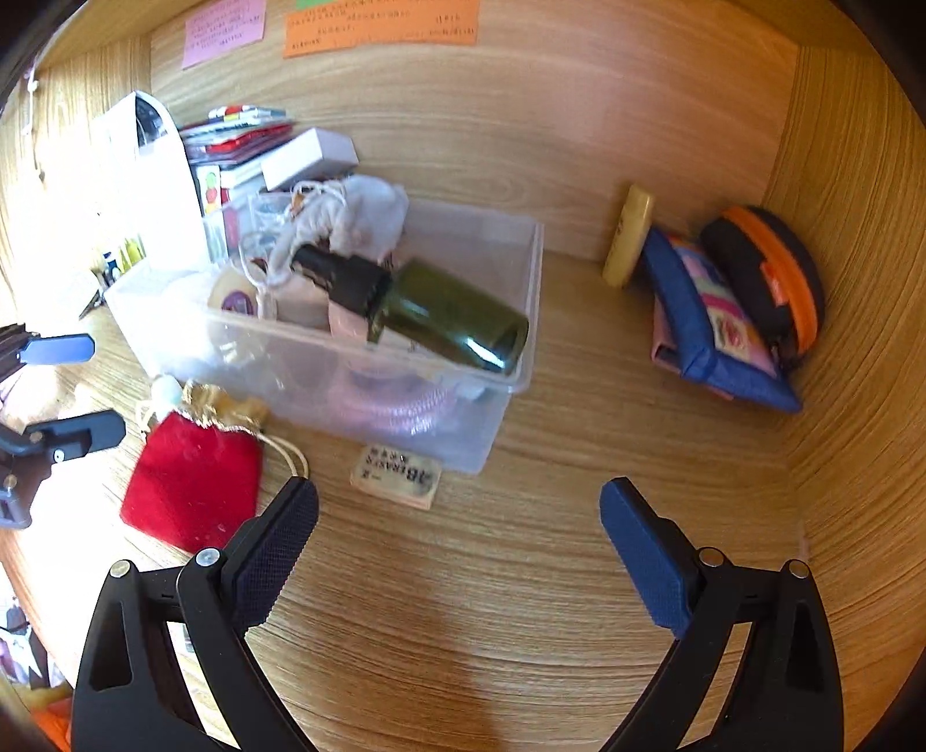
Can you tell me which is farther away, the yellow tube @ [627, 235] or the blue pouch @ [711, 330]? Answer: the yellow tube
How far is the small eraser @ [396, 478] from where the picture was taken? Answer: approximately 16.2 cm
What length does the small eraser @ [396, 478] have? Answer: approximately 4.1 cm
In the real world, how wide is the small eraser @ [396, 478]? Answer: approximately 2.4 cm
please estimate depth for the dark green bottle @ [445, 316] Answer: approximately 11.8 cm
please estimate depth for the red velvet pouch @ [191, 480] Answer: approximately 13.6 cm
